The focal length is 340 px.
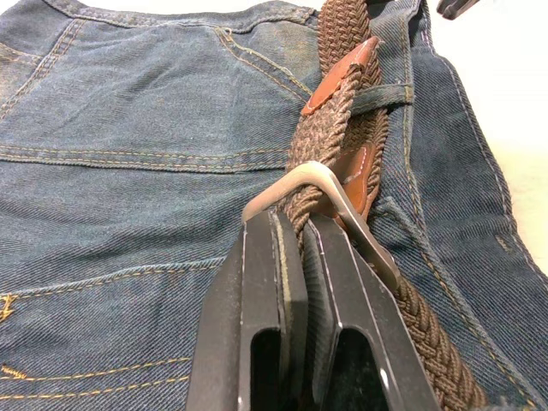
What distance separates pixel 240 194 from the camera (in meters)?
0.153

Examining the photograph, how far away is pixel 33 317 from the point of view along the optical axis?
129 mm

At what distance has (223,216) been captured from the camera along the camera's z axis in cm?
14.8

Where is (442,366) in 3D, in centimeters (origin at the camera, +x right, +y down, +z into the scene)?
(3.9, 3.7, 7.7)

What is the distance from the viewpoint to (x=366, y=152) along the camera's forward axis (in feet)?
0.416

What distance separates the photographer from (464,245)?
132 mm

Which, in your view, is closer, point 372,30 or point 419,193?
point 419,193

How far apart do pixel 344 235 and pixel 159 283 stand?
0.082 meters

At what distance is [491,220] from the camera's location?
0.139 metres

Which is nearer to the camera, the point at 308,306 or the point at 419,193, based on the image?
the point at 308,306

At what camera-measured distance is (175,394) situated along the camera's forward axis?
0.107 m

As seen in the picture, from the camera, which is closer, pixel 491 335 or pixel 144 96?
pixel 491 335

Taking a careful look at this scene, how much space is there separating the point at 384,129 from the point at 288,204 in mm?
68

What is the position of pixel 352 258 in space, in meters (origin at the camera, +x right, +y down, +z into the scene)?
(0.016, 0.011, 0.069)

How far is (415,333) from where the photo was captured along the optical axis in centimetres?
8.1

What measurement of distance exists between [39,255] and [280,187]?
0.121 metres

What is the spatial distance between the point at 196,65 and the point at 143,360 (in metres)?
0.199

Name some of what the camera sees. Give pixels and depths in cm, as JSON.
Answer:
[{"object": "buckle", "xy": [321, 184], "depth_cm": 8.7}, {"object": "braided belt", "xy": [342, 128], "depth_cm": 10.3}]
